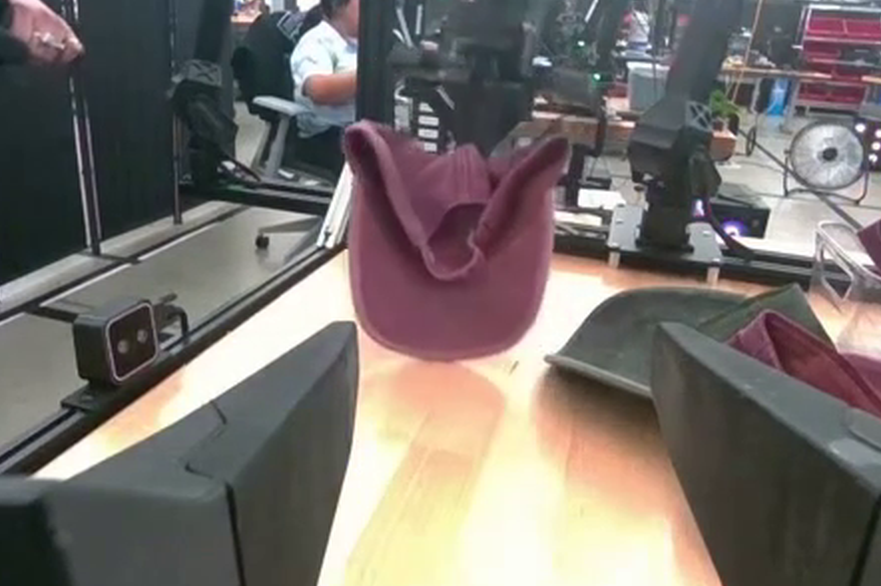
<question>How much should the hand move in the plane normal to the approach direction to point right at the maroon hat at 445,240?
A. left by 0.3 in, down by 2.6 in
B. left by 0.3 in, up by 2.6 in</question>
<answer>A</answer>
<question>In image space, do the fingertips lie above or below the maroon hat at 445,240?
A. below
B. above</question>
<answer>A</answer>
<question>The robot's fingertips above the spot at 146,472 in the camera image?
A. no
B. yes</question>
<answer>B</answer>
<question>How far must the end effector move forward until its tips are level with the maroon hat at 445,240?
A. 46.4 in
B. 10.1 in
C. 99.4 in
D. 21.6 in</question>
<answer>B</answer>
